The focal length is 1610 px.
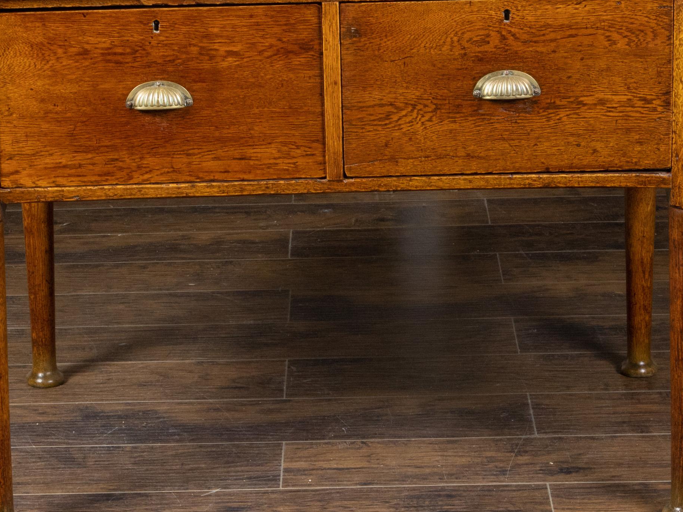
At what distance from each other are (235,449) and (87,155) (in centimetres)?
71

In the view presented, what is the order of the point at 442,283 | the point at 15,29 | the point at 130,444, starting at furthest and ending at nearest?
the point at 442,283 > the point at 130,444 > the point at 15,29

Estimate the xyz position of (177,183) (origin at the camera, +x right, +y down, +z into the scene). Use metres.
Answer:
(-0.23, -0.10, 2.30)

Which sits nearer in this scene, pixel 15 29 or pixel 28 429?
pixel 15 29

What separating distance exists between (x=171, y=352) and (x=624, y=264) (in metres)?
1.01

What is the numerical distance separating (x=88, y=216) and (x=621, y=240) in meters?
1.26

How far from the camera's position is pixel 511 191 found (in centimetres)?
395

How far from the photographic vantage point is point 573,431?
2.79 m

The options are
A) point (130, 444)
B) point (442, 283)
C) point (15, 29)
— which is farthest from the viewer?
point (442, 283)

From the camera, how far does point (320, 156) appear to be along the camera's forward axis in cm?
229

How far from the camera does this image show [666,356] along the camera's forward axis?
302cm

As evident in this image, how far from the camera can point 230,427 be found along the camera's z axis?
9.30 ft

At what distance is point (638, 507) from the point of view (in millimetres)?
2551

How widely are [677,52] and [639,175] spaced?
7.4 inches

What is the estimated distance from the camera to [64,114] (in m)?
2.24

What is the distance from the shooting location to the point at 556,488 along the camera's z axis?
2.61m

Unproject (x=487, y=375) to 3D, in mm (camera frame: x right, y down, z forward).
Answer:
(270, 220, 2995)

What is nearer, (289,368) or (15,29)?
(15,29)

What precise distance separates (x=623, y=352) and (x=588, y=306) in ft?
0.71

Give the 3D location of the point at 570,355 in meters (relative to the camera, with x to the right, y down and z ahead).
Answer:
(0.43, 0.19, 3.06)

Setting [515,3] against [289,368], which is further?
[289,368]

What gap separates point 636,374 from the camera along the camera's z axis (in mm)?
2965

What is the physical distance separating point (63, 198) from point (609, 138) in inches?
30.6
